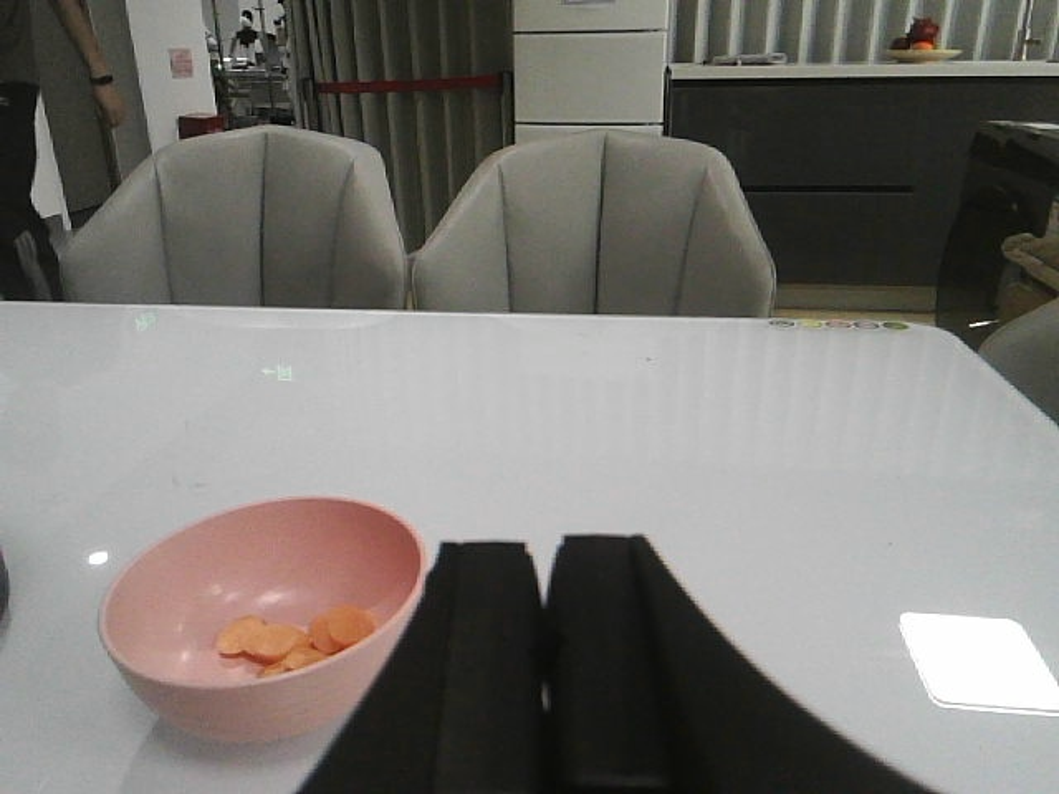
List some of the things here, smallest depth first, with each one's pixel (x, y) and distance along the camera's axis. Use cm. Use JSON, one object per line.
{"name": "orange carrot slice", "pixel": [301, 657], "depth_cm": 37.4}
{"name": "orange carrot slice", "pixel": [268, 644], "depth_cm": 38.2}
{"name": "orange carrot slice", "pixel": [230, 642], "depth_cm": 38.3}
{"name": "orange carrot slice", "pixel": [320, 634], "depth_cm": 38.5}
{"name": "orange carrot slice", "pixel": [348, 626], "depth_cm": 38.7}
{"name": "pink bowl", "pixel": [293, 559], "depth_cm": 41.2}
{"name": "gray upholstered chair", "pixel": [618, 222], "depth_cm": 115.9}
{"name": "gray upholstered chair", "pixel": [268, 215], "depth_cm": 123.0}

